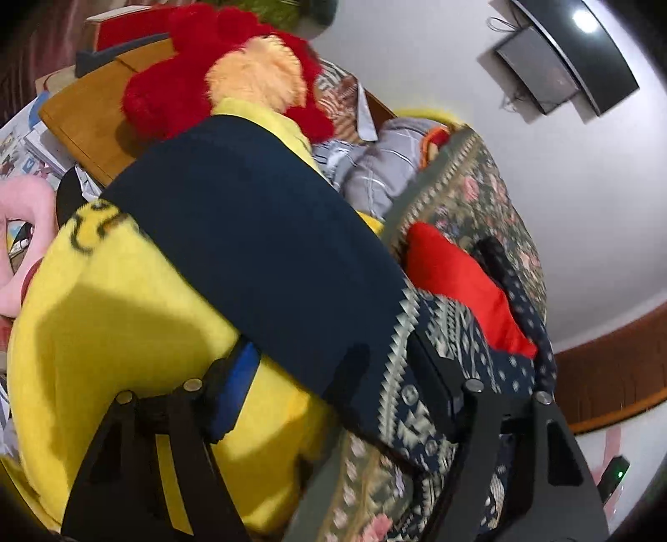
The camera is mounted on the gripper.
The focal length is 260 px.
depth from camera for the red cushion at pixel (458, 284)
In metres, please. 0.258 m from the camera.
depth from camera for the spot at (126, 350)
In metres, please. 0.076 m from the camera.
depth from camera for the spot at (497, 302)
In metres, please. 0.298 m from the camera.
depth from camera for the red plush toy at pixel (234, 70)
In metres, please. 0.210 m from the camera.
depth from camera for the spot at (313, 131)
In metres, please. 0.340 m from the camera.
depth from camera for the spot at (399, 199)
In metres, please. 0.385 m from the camera.
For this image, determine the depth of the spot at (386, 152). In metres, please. Approximately 0.393 m.
